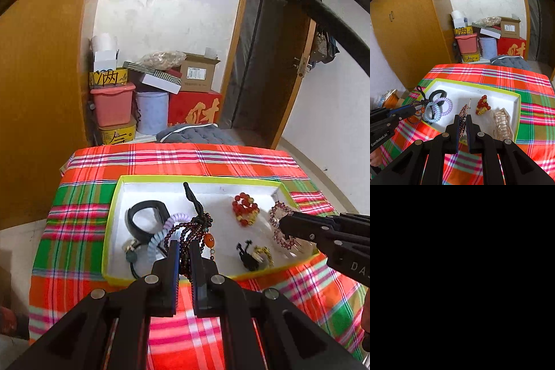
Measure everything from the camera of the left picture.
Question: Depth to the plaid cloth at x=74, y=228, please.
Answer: 20.1 cm

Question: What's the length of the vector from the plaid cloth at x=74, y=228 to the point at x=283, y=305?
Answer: 24.5 cm

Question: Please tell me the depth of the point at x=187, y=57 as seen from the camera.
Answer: 81.4 cm

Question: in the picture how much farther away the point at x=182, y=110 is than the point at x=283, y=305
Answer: 100.1 cm

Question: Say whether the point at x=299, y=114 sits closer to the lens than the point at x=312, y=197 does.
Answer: no

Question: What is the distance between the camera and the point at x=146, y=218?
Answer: 23.0 cm

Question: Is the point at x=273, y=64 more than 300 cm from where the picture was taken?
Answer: no

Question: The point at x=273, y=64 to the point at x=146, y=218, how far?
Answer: 211.6 cm

